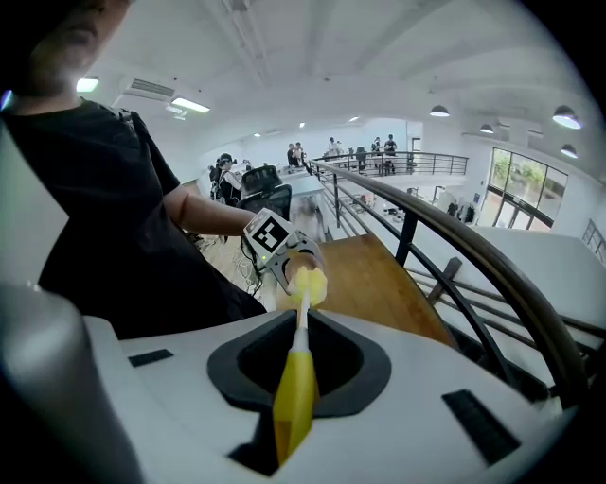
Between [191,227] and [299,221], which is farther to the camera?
[299,221]

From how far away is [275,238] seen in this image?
0.258 metres

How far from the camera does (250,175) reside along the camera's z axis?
1.037 meters

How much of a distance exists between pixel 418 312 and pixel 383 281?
197mm

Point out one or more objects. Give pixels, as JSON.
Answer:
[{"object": "brush", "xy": [295, 402]}]

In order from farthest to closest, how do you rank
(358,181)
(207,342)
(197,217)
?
(358,181)
(197,217)
(207,342)

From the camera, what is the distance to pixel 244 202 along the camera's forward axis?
1095 millimetres

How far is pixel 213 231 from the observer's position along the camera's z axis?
361 millimetres

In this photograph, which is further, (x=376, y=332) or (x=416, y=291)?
(x=416, y=291)

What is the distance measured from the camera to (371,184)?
0.861 m

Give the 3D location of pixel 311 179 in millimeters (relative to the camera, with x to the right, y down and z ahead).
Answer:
(203, -1188, 2650)

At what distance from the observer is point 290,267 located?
0.306m

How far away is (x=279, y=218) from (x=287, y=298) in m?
0.464

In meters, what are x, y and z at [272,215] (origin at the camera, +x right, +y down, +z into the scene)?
(-0.049, -0.043, 0.243)

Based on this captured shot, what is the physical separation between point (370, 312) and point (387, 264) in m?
0.287

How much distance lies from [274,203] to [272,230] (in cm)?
109.3

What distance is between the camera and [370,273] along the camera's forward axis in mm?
620

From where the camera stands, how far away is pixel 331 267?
0.712 metres
